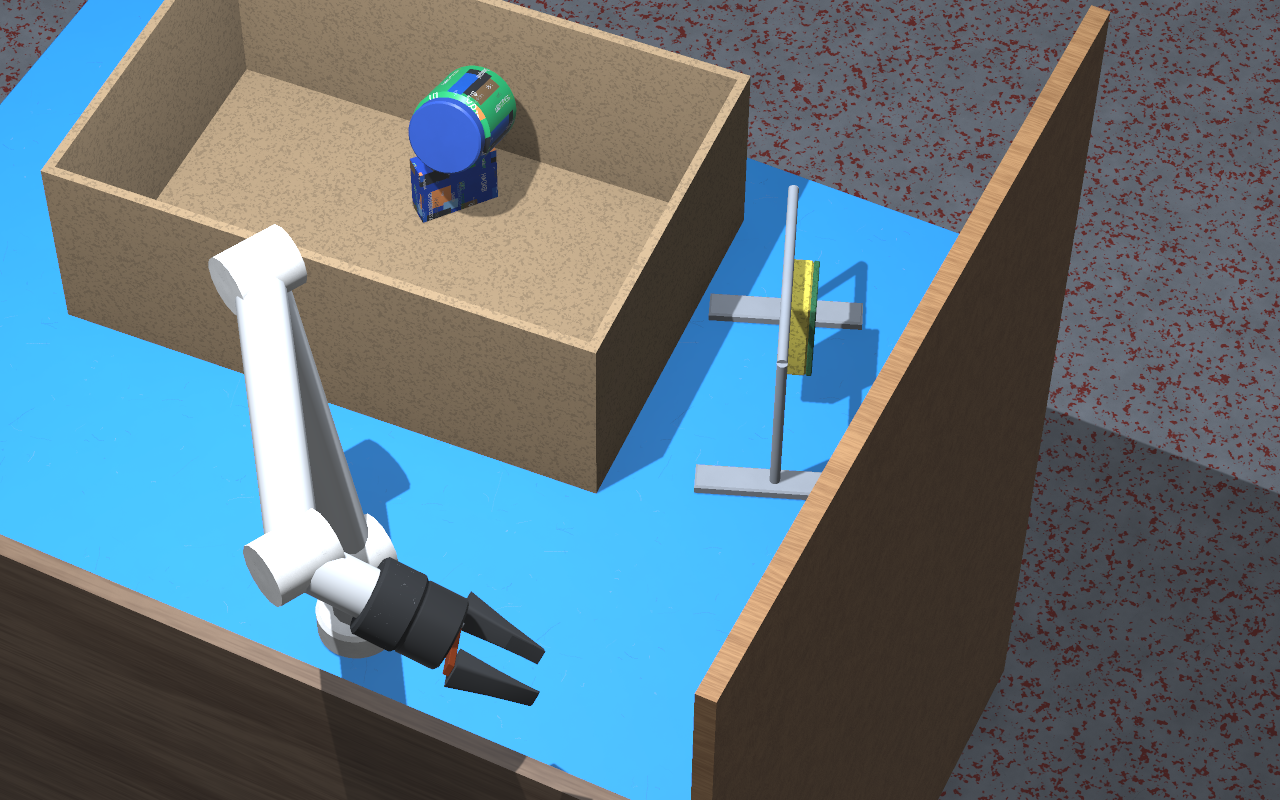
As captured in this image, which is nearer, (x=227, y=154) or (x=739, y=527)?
(x=739, y=527)

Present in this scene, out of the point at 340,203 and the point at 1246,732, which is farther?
the point at 1246,732

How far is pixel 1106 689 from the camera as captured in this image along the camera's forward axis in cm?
415.2

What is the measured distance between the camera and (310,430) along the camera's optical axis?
3080 millimetres

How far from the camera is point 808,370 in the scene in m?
3.388

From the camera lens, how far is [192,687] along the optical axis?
3.179m

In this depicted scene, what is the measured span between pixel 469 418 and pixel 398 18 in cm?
47.9

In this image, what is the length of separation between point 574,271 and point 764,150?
1199mm

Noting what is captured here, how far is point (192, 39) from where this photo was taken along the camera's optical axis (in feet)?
11.742

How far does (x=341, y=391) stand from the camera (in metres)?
3.427

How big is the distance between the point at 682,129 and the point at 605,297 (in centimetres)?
19.3

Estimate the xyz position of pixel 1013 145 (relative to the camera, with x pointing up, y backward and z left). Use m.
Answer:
(0.239, -3.174, -0.351)

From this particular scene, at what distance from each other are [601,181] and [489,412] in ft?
1.307

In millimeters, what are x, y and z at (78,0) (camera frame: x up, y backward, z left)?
(579, -4894, 814)

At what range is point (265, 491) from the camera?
9.481 feet

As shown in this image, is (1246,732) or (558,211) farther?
(1246,732)

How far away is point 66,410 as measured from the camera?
344.3 centimetres
